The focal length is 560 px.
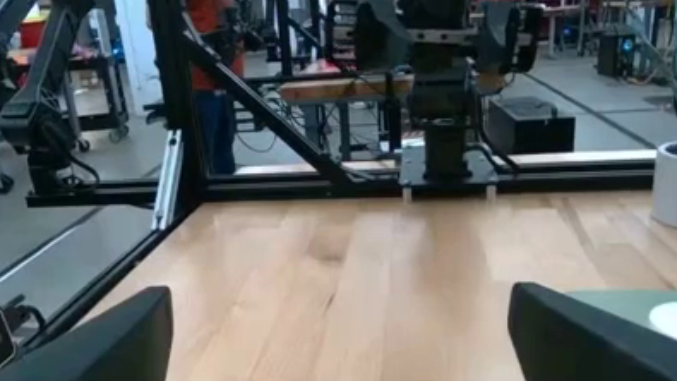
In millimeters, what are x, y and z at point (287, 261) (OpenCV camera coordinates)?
(-54, 75, 579)

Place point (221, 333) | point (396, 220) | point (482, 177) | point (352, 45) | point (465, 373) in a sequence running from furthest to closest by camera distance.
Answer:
point (482, 177)
point (396, 220)
point (352, 45)
point (221, 333)
point (465, 373)

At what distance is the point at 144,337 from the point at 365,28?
0.418 meters

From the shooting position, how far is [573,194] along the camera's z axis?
2.371 ft

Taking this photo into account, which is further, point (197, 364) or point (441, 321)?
point (441, 321)

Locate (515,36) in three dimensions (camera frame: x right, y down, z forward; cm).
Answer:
(14.2, -12.4, 46.9)

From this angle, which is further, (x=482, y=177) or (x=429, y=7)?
(x=482, y=177)

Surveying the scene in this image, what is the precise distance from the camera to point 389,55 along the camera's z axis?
0.464m

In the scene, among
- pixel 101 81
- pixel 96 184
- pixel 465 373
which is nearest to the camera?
pixel 465 373

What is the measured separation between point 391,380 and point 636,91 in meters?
4.427

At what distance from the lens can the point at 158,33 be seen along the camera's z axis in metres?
0.737

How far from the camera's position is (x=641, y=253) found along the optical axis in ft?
1.803

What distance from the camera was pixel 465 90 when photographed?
0.690 metres

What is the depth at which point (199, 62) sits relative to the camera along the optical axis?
762 mm

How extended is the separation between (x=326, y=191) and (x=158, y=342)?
0.679 metres

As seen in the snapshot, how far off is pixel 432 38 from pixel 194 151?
0.406 m

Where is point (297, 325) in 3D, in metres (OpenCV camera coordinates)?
(-0.034, 0.112, 0.456)

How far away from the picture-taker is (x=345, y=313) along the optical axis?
18.53 inches

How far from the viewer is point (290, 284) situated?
53.0 centimetres

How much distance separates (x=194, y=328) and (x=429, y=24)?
0.329m

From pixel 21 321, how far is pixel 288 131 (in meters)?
0.420

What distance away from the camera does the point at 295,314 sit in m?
0.472

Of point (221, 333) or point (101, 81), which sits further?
point (101, 81)
